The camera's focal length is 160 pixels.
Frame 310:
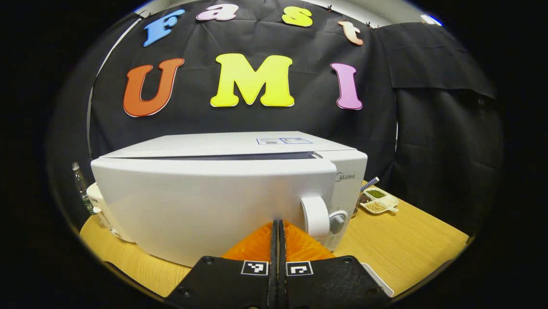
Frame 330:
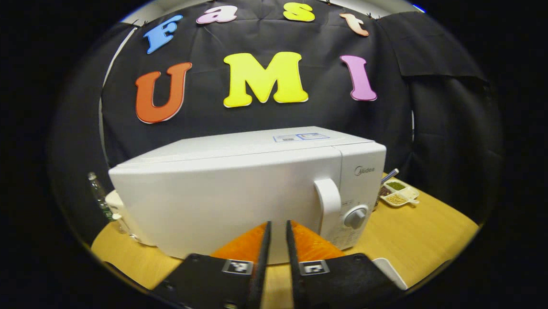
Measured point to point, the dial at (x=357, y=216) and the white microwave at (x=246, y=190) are 15 cm apart.
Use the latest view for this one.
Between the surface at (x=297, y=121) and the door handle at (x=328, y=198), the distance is 53 cm.
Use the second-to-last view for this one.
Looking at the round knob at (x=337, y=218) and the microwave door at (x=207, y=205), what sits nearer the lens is the microwave door.
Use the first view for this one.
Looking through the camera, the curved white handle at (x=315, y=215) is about 12 cm away.
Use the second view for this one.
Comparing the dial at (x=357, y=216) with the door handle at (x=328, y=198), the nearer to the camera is the door handle.
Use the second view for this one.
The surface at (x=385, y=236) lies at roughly 22 cm from the camera.
